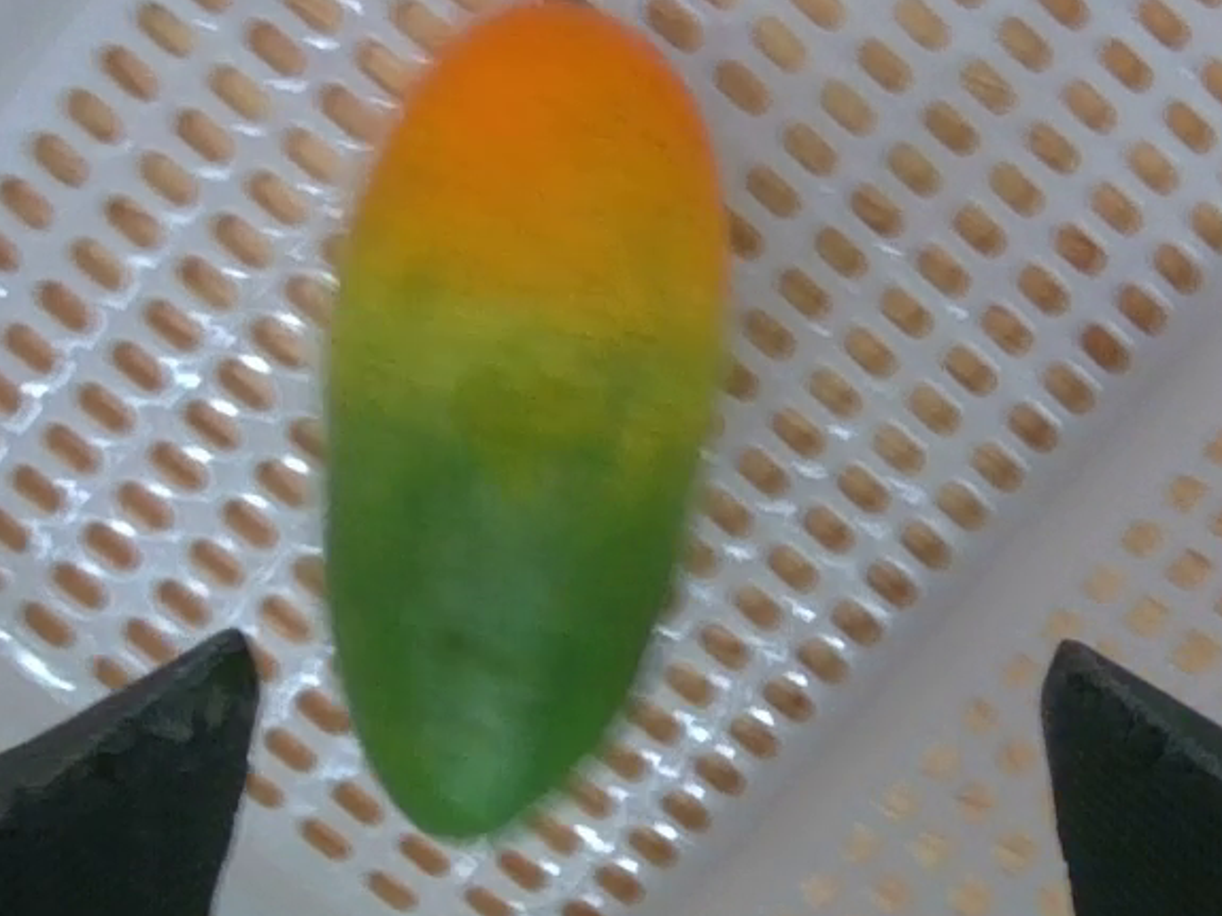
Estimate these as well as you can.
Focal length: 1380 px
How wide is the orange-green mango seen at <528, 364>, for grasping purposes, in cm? 5.4 cm
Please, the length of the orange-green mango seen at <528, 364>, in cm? 11.8 cm
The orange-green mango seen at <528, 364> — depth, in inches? 7.1 in
